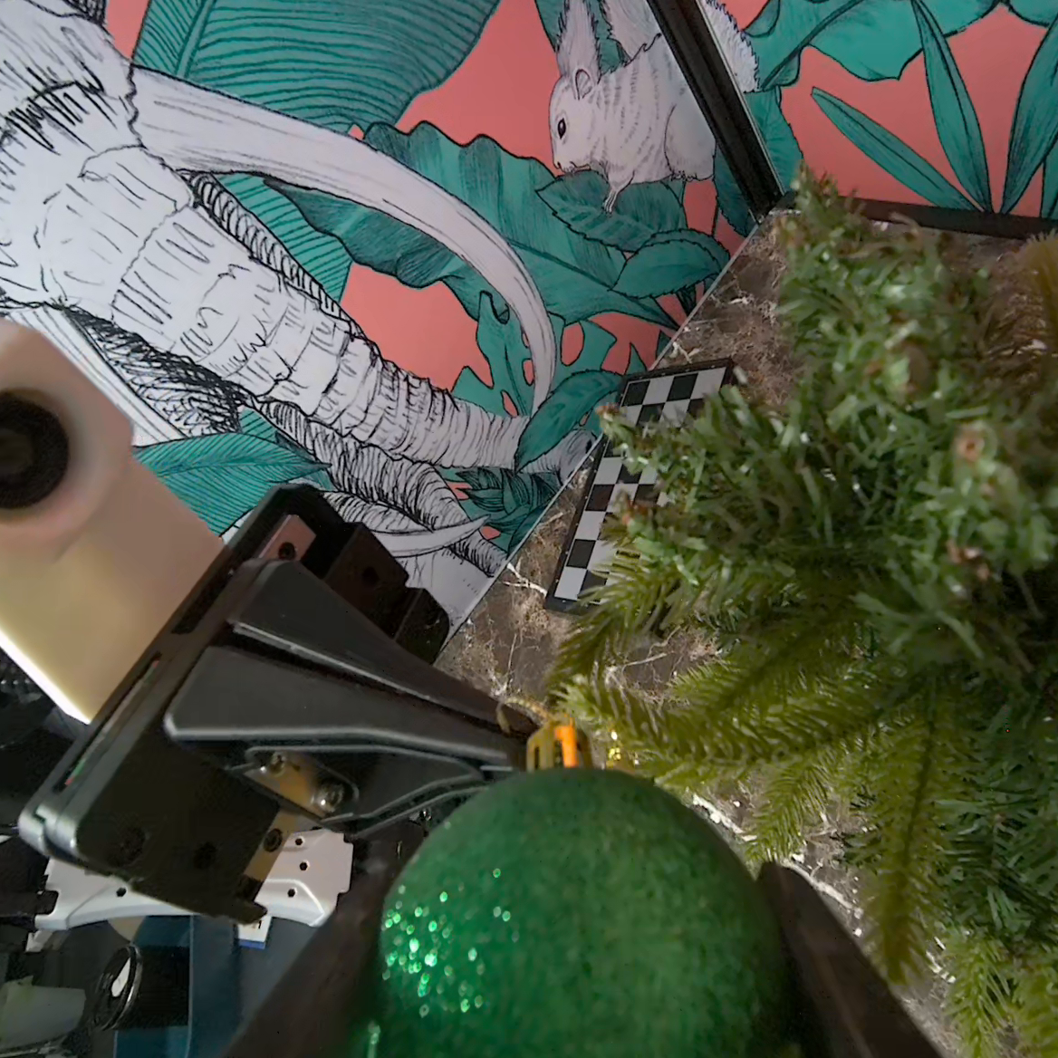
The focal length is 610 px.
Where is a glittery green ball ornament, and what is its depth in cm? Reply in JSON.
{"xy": [580, 941], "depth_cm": 6.5}
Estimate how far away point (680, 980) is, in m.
0.064
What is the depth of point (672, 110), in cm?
67.2
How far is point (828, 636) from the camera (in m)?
0.163
